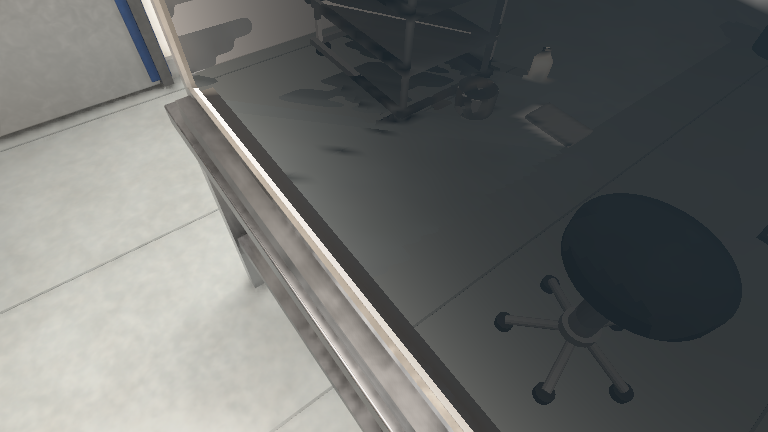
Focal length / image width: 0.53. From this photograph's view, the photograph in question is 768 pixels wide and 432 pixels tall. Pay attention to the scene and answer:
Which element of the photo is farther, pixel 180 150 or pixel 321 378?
pixel 180 150

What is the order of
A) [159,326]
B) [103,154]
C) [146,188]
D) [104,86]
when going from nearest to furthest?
[159,326]
[146,188]
[103,154]
[104,86]

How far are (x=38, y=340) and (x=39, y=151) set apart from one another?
1116mm

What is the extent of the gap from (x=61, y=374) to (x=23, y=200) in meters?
0.96

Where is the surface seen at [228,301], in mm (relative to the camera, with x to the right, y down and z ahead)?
(-629, 346, 1687)

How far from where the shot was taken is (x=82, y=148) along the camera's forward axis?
2188 mm

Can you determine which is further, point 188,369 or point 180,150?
point 180,150

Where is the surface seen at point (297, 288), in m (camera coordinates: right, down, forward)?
(-0.157, 0.132, 0.759)

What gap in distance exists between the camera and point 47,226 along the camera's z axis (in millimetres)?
1878

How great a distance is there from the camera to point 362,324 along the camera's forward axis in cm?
63.7

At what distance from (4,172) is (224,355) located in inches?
61.69

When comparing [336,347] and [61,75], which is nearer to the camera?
[336,347]

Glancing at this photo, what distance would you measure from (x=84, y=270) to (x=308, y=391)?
43.12 inches

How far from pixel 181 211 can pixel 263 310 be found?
68.0 cm

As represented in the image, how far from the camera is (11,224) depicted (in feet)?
6.16

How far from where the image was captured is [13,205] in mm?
1943

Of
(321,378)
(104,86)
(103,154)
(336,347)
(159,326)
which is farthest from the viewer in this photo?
(104,86)

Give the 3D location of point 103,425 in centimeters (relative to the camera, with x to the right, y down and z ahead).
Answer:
(-93.8, 70.0, 139.5)

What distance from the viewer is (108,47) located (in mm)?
2225

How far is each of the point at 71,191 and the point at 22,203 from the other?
205 millimetres

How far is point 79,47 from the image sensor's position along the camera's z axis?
2.15 metres

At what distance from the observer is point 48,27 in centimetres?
201.5

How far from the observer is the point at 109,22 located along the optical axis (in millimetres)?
2155
